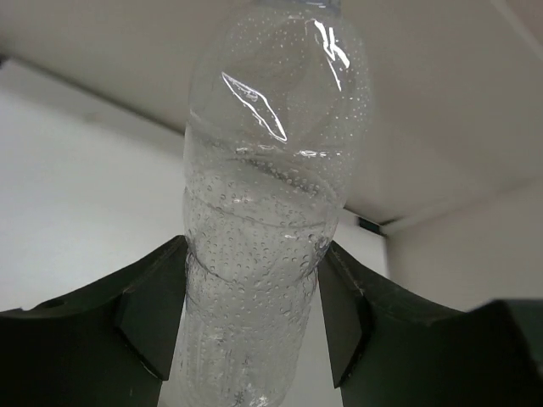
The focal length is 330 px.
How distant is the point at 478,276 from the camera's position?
31.41 inches

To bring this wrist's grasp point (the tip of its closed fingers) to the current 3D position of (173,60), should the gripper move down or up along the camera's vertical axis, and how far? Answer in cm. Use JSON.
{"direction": "up", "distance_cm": 26.0}

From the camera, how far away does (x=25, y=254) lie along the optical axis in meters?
0.476

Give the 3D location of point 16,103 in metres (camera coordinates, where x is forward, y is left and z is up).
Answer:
(0.540, 0.408, 0.169)

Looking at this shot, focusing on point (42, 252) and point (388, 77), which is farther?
point (388, 77)

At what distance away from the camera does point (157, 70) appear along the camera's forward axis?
1.879 ft

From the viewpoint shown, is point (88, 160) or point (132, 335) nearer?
point (132, 335)

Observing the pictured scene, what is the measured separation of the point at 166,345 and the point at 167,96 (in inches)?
23.28

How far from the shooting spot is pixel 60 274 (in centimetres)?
49.2

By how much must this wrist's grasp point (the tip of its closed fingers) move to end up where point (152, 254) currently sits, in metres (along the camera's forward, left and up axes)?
(-0.032, 0.034, 0.000)

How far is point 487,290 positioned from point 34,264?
912mm

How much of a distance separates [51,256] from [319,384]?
547 mm

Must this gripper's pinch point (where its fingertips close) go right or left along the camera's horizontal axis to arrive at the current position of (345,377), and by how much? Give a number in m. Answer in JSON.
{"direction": "right", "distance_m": 0.028}

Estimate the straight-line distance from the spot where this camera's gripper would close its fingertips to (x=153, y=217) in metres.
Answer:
0.495

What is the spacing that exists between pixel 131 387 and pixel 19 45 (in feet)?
2.238

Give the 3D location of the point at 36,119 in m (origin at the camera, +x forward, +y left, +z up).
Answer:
(0.548, 0.381, 0.146)

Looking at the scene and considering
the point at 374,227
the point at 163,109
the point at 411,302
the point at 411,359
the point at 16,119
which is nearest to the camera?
the point at 411,359

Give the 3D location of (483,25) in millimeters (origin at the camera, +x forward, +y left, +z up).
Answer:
(444, -294, 245)

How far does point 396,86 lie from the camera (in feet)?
1.805

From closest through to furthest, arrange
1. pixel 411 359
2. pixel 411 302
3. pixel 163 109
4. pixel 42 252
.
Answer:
pixel 411 359, pixel 411 302, pixel 42 252, pixel 163 109

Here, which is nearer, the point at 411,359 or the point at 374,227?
the point at 411,359

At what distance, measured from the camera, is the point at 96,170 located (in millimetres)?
575

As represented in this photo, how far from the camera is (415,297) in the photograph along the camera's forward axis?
82mm

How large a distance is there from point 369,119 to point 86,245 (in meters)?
0.537

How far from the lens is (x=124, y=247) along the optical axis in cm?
55.7

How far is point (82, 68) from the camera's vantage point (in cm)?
58.3

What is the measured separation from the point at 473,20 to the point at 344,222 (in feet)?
1.791
